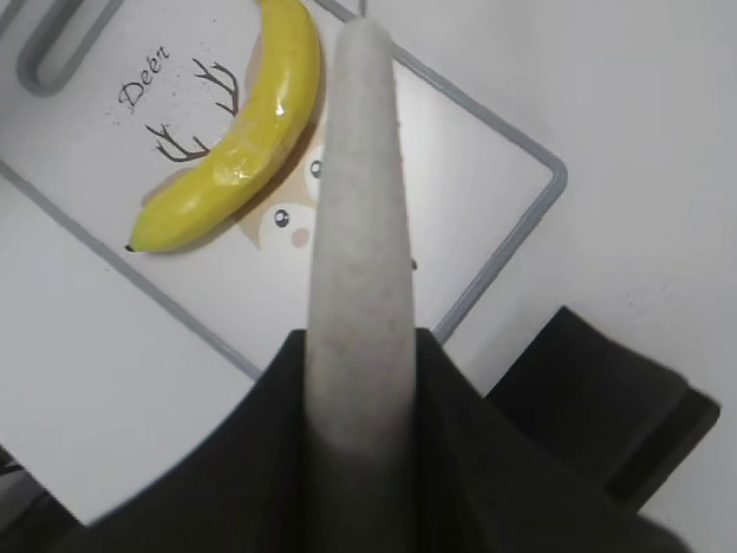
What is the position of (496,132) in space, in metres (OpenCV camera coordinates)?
(0.076, -0.085, 0.343)

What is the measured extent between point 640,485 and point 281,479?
0.199 metres

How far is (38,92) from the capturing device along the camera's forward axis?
1.307 ft

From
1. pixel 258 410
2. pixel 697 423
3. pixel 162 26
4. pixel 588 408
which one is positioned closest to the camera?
pixel 258 410

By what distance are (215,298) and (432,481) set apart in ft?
1.039

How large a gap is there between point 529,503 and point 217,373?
0.345 metres

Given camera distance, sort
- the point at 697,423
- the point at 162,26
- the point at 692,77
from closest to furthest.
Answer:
the point at 697,423
the point at 692,77
the point at 162,26

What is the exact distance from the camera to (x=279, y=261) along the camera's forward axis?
37.0cm

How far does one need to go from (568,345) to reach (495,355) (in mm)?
43

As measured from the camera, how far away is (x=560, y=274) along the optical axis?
13.56 inches

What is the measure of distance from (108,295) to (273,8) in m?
0.218

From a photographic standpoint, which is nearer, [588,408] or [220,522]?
[220,522]

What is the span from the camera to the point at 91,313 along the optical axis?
15.73 inches

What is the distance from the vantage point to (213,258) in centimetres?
37.8

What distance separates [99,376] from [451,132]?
0.285 metres

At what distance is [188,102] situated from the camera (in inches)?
14.87

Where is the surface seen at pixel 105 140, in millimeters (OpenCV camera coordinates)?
(-177, -92, 390)

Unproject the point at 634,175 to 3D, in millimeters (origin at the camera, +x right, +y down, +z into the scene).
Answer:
(153, -58, 335)

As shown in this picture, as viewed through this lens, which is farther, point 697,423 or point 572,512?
point 697,423

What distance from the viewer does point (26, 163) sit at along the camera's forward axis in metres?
0.403

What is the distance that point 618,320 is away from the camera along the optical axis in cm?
34.0

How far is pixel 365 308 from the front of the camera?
90mm

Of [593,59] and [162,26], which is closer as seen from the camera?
[593,59]
